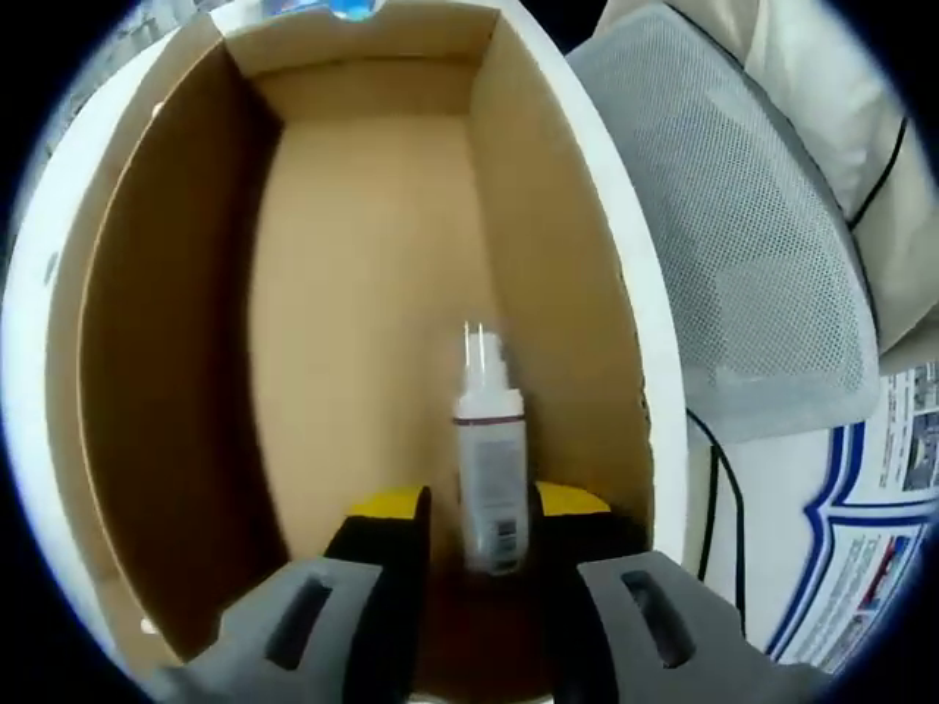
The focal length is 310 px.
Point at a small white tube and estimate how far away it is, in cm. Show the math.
Pixel: (490, 409)
Opposite edges: (460, 451), (526, 446)
Span in the image = sqrt((526 - 460)^2 + (451 - 446)^2) = 66 px
Real span ≈ 2.6 cm
Distance = focal length * real span / span in the image = 310 * 2.6 / 66 = 12.2 cm
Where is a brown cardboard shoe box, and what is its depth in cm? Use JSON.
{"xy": [341, 191], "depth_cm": 14.1}
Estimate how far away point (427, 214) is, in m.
0.151
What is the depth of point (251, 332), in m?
0.118
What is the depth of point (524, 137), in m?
0.101
